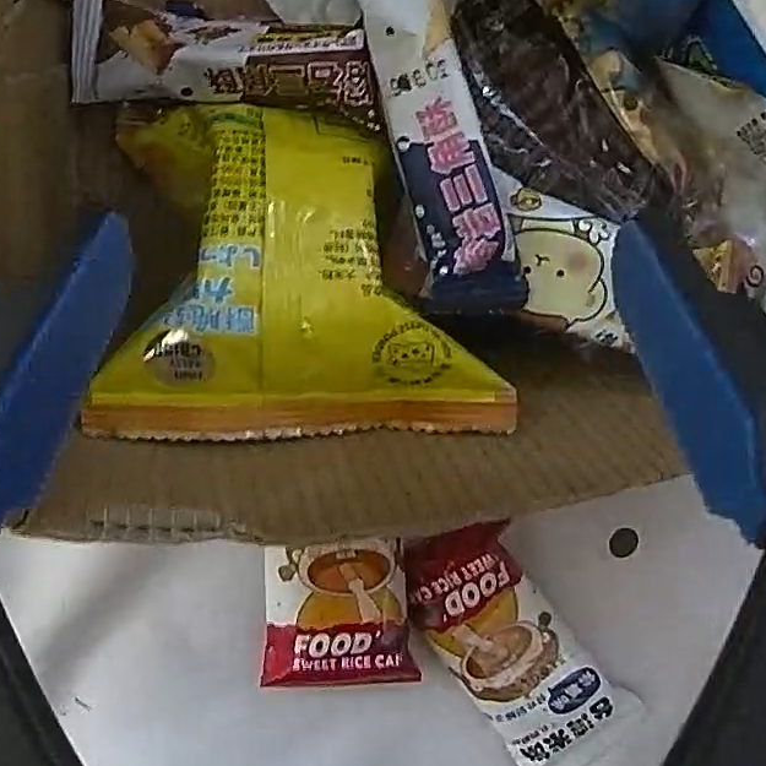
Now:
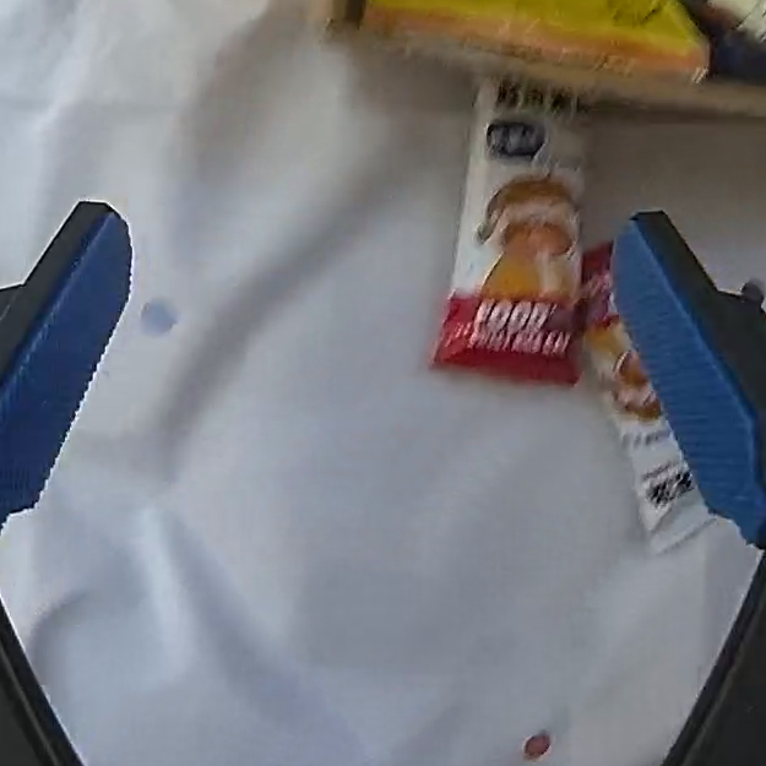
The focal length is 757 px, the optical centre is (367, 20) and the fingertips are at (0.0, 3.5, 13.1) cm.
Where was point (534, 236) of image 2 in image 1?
[345, 568]
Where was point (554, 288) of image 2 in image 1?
[375, 616]
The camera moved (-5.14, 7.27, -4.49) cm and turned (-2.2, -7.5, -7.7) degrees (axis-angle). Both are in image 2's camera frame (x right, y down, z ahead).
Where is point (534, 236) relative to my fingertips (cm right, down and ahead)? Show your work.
Same point in image 1: (345, 568)
Lens distortion: too large to triangulate
Estimated depth ≈ 21.0 cm
Right of the camera ≈ 4.9 cm
Down from the camera ≈ 6.3 cm
From the fingertips = (right, down, depth) − fingertips = (4.9, 6.3, 21.0) − (0.0, 3.5, 13.1) = (4.9, 2.8, 7.9) cm
If I closed now, would that point be between the fingertips? no
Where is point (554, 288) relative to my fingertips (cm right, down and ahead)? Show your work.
Same point in image 1: (375, 616)
Lens distortion: too large to triangulate
Estimated depth ≈ 20.4 cm
Right of the camera ≈ 5.4 cm
Down from the camera ≈ 7.7 cm
From the fingertips = (right, down, depth) − fingertips = (5.4, 7.7, 20.4) − (0.0, 3.5, 13.1) = (5.4, 4.2, 7.3) cm
If I closed now, would that point be between the fingertips? no
